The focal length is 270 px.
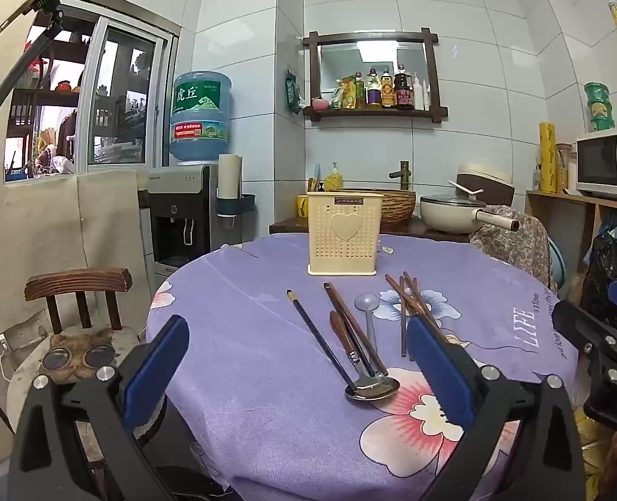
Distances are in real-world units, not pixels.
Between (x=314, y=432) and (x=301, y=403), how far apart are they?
34mm

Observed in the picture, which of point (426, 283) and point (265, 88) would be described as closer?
point (426, 283)

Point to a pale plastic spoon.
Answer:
(367, 305)

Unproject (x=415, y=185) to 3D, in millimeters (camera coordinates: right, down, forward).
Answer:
(566, -335, 1309)

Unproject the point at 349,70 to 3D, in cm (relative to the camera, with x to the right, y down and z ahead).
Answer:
(24.3, -100.9, 125.3)

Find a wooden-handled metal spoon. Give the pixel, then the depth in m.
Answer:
(373,388), 0.199 m

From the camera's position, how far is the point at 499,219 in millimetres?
712

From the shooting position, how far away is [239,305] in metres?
0.378

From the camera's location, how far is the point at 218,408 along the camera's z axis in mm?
185

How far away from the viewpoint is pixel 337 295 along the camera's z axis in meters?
0.410

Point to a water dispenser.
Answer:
(183, 218)

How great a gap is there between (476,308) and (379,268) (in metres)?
0.241

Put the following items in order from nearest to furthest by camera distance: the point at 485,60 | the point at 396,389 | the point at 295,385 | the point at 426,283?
the point at 396,389 → the point at 295,385 → the point at 426,283 → the point at 485,60

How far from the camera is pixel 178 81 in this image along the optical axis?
85.9cm

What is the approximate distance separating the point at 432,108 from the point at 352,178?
1.914 ft

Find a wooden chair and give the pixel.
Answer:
(78, 301)

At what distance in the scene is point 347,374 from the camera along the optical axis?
0.771 ft

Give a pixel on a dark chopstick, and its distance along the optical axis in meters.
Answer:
[318,336], 0.303 meters

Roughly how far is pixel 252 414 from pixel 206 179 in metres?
0.883

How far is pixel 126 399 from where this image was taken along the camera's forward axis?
0.182ft

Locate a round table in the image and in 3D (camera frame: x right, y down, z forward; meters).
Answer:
(253, 415), at (-0.042, 0.132, 0.182)

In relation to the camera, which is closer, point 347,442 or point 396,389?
point 347,442

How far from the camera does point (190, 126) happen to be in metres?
0.897
